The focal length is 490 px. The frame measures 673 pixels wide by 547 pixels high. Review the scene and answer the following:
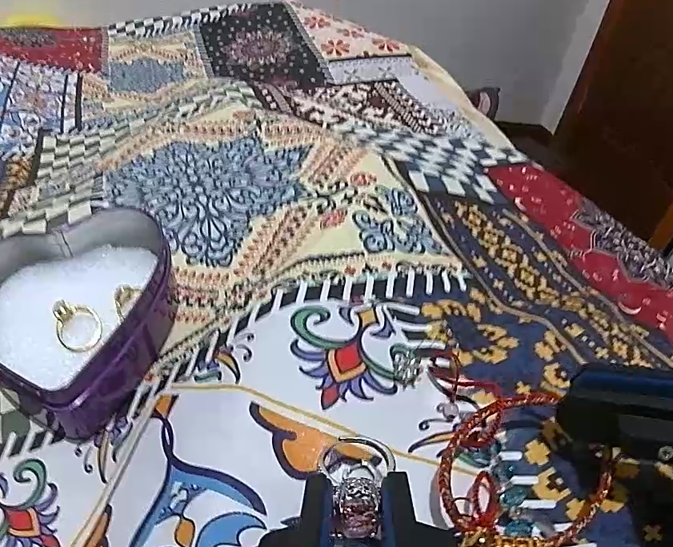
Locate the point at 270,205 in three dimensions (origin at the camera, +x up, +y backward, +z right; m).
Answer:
(0.037, -0.264, -0.036)

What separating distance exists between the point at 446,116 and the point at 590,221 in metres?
0.292

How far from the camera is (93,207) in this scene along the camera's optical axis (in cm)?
25.5

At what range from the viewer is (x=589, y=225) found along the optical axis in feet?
1.056

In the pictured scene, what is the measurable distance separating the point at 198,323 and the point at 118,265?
0.046 meters

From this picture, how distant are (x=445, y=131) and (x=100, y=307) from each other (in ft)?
1.529

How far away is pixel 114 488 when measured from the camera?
151 mm

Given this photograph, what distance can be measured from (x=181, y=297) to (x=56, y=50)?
551 mm

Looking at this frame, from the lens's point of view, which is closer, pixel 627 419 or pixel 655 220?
pixel 627 419

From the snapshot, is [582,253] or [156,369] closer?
[156,369]

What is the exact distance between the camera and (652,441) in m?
0.110

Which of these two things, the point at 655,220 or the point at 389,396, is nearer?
the point at 389,396

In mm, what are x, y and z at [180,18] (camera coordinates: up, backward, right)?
(414, -680, -245)

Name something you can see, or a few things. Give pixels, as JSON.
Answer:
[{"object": "clear-stone ring", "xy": [357, 503]}]

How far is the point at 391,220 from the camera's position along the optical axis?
24.5cm

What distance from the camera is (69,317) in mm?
183

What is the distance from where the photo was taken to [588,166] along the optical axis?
189.6 cm

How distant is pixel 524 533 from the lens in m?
0.122
